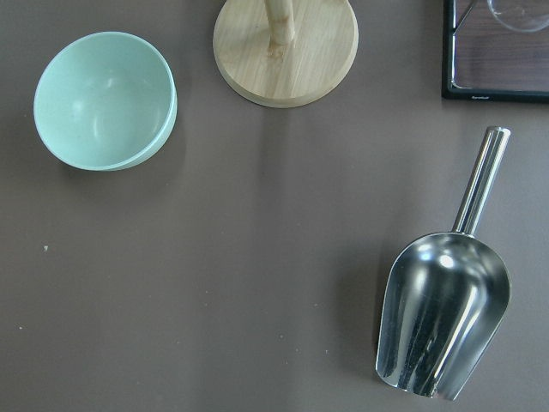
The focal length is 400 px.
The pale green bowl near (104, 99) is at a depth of 41.0 centimeters.
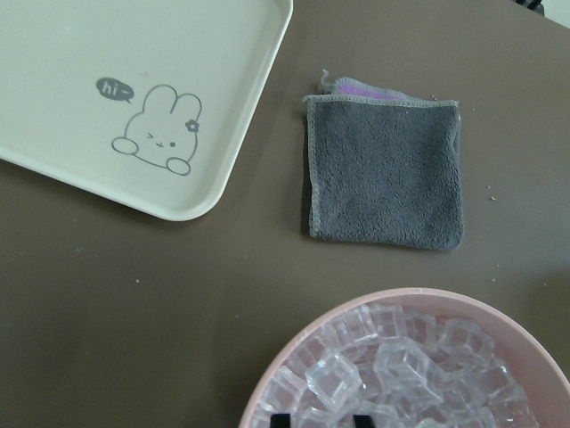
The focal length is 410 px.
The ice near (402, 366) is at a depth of 25.2 centimeters.
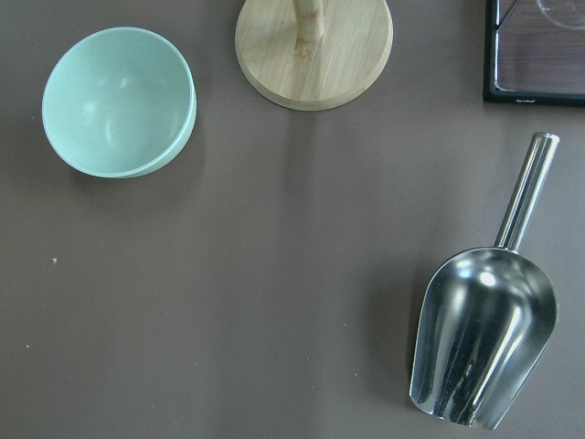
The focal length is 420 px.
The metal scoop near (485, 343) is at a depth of 33.6 centimeters.
